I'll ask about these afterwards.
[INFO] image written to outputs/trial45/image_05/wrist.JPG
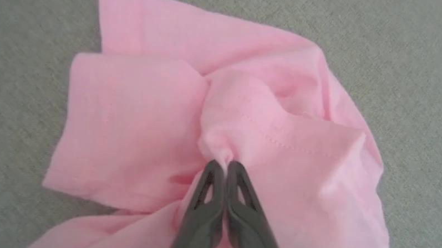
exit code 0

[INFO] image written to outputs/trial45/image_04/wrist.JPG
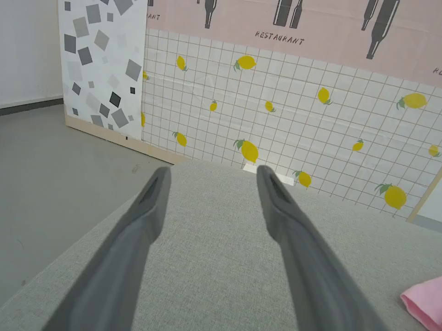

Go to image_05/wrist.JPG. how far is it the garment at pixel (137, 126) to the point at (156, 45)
45 mm
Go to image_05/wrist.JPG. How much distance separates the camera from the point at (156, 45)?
146 mm
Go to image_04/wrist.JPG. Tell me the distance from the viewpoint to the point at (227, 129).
1011 mm
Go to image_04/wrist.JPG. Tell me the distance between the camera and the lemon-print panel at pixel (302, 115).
894 mm
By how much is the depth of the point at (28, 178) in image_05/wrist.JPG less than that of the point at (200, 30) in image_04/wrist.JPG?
746 mm
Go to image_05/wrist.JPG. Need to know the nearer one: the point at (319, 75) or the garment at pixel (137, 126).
The garment at pixel (137, 126)
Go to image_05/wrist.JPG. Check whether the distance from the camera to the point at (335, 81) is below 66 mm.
No
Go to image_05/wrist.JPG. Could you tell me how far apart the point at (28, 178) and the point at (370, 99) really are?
205 mm
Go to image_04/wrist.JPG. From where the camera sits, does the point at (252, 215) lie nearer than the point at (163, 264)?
No
